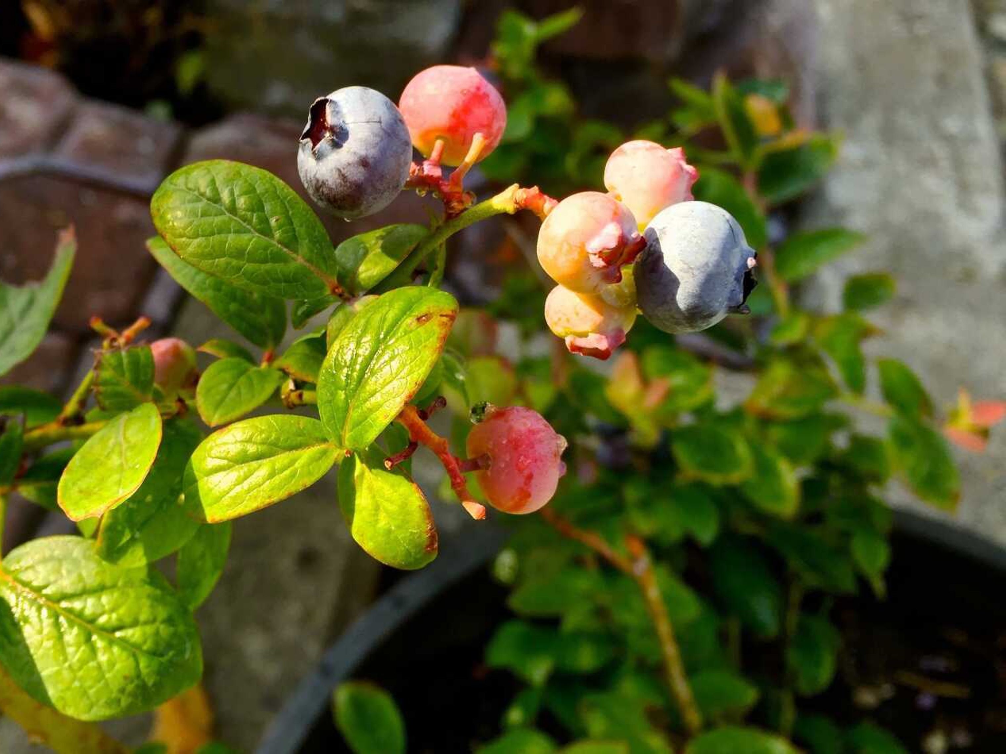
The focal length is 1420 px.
foreground pick, the surface at (671, 168) vs the twig at (664, 634) = surface at (671, 168)
estimated depth of the unripe pink blueberry at (588, 241) (cm) = 14
larger camera distance the cluster of berries at (571, 237) or the surface at (635, 510) = surface at (635, 510)
the ripe blue blueberry at (694, 268) observed depth (cm) = 14
camera depth of the surface at (671, 395) (cm) = 29
the surface at (52, 617) depth (from camera) (cm) = 17
range the unripe pink blueberry at (588, 241) to the twig at (664, 634) (cm) = 18
